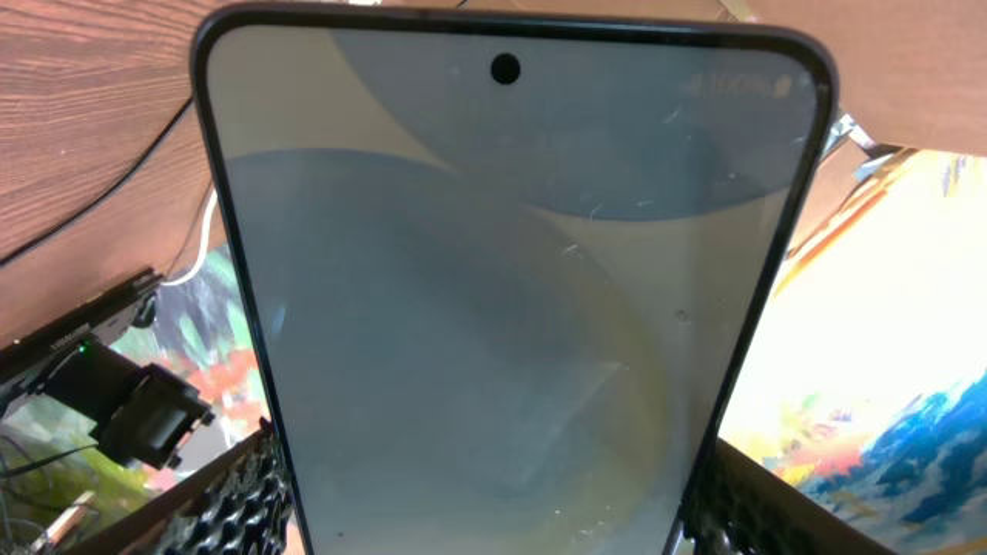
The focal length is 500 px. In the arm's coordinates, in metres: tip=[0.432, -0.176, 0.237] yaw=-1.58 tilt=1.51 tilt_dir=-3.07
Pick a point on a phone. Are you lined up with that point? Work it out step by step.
Phone: pixel (512, 182)
Where the gripper would land if it went straight down: (490, 455)
Gap right in the picture ≈ 0.044 m
Gap up in the picture ≈ 0.009 m
Picture right, in the arm's axes = (cos(yaw), sin(yaw)) = (cos(-1.58), sin(-1.58)) = (-0.009, -1.000)
Picture up, in the arm's axes = (-sin(yaw), cos(yaw)) = (1.000, -0.009)
Move = gap right × picture right + gap up × picture up = 0.044 × (-0.009, -1.000) + 0.009 × (1.000, -0.009) = (0.009, -0.044) m
New position = tip + move = (0.432, -0.176) + (0.009, -0.044) = (0.441, -0.220) m
Length of the move = √(0.009² + (-0.044)²) = 0.045 m
Lined up (within 0.02 m)? 0.045 ≥ 0.02, so no
